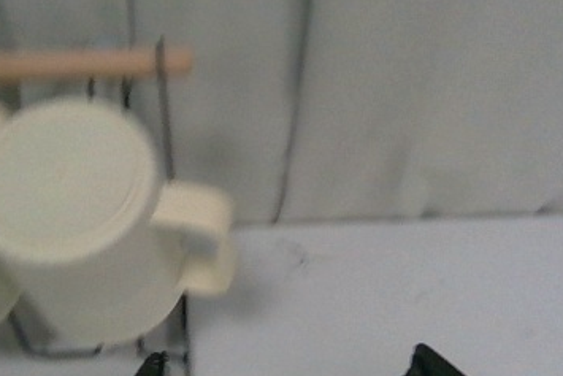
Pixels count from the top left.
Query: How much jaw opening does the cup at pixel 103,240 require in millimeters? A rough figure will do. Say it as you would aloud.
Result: seventy-two millimetres
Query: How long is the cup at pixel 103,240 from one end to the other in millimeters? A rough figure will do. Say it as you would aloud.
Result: one hundred eleven millimetres
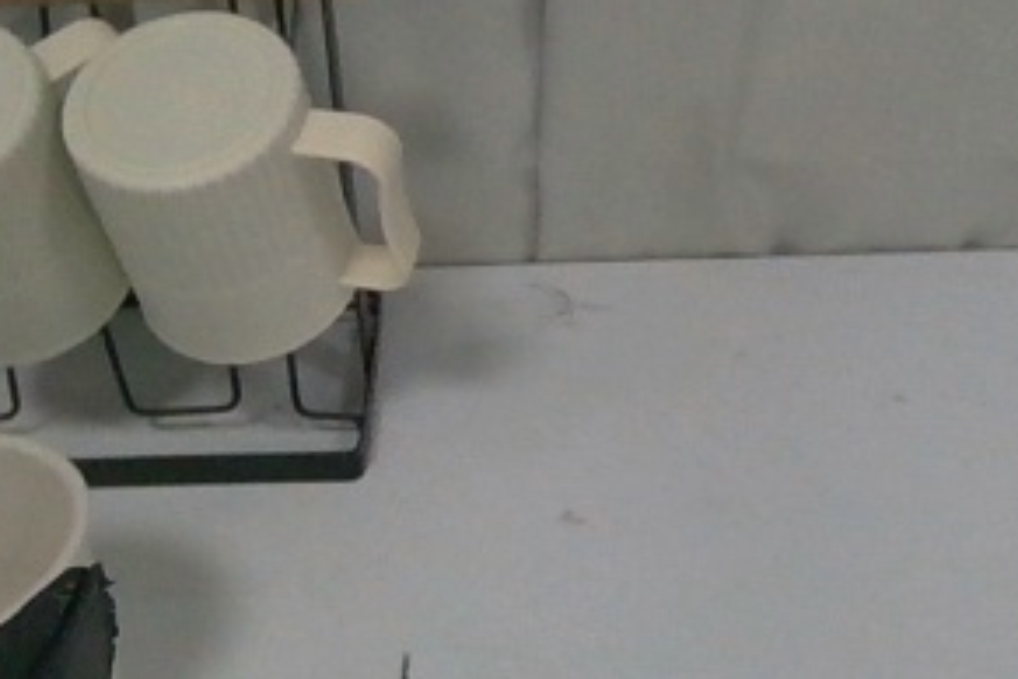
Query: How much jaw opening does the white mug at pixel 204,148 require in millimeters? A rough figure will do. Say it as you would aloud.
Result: eighty-nine millimetres
